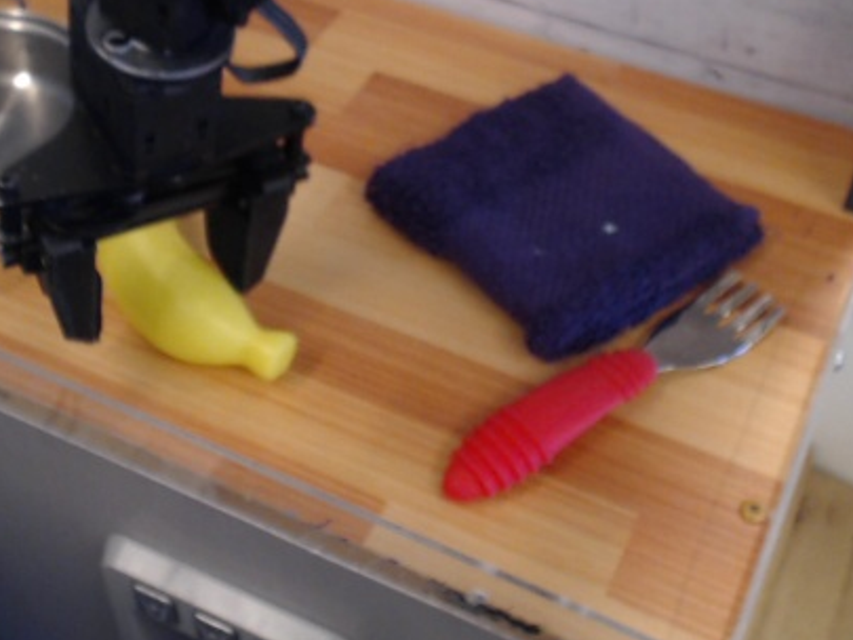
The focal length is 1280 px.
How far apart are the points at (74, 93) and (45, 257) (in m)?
0.053
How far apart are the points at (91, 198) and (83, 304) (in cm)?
3.2
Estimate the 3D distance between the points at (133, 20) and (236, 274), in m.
0.119
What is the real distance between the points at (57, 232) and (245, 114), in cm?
6.7
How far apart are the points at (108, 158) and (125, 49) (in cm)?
4.6
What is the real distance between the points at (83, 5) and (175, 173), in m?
0.054
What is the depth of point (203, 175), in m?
0.398
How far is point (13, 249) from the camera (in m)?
0.370
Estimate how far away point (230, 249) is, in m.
0.428
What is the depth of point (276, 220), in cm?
40.9
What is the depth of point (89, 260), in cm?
37.5
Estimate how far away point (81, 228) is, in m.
0.376
